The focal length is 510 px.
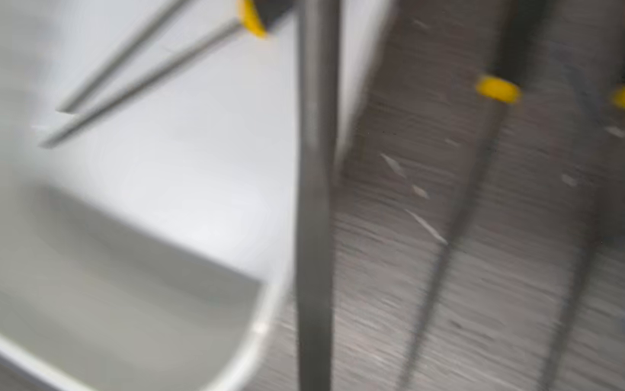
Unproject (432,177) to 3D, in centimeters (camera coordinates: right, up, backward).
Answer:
(4.5, 0.6, -19.2)

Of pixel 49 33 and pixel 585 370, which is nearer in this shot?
pixel 585 370

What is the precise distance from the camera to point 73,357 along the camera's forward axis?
0.603 feet

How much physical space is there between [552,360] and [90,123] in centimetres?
20.9

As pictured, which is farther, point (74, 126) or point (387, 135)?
point (74, 126)

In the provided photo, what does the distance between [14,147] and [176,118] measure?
68 mm

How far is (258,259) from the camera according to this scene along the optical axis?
0.693 feet

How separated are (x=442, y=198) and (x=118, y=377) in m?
0.13

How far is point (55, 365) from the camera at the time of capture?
178mm

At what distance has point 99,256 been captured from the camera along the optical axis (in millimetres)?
228

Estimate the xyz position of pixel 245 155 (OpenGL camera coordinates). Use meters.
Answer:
(-0.028, 0.016, -0.210)

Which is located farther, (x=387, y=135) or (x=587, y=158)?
(x=387, y=135)

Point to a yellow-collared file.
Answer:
[314, 80]

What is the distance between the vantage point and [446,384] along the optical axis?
197mm

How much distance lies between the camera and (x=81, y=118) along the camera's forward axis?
230mm

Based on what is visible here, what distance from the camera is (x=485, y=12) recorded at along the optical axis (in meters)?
0.18

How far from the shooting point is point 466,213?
0.621 ft

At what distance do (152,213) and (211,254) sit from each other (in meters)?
0.03
